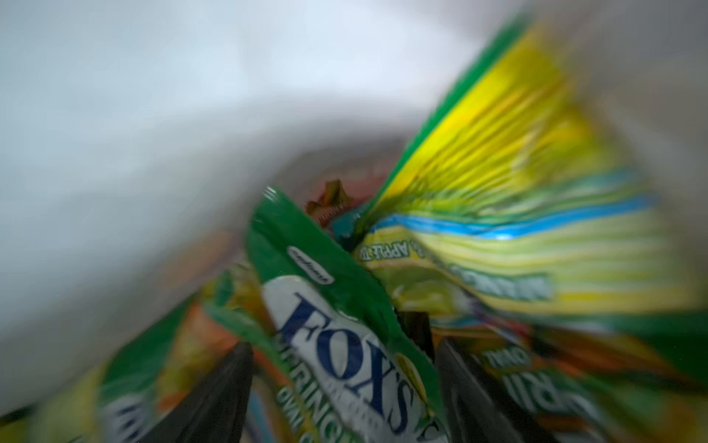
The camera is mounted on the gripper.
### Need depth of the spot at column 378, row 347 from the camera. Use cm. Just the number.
11

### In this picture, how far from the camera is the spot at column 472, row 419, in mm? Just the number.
76

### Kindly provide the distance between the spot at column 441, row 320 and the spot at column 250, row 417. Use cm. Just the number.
8

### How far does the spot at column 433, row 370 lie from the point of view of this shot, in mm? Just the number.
110

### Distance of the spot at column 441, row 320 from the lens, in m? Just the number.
0.10

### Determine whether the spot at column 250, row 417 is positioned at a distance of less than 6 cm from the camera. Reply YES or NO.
NO

